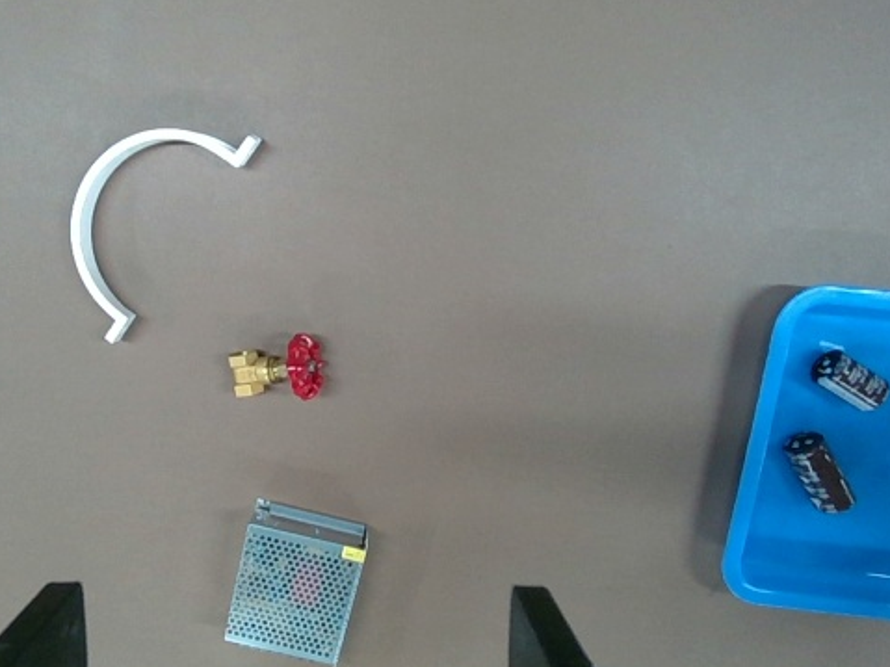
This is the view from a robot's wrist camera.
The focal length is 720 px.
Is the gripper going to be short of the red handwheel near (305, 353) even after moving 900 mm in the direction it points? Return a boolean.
False
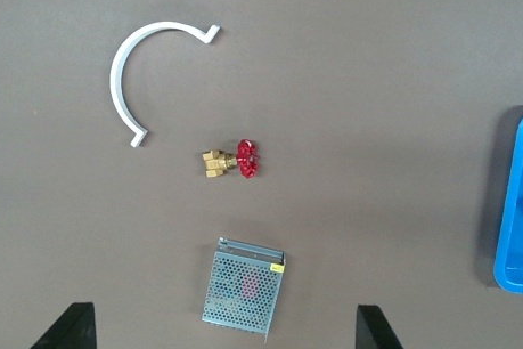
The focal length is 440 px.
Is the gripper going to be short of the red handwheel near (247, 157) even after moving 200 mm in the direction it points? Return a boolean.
True
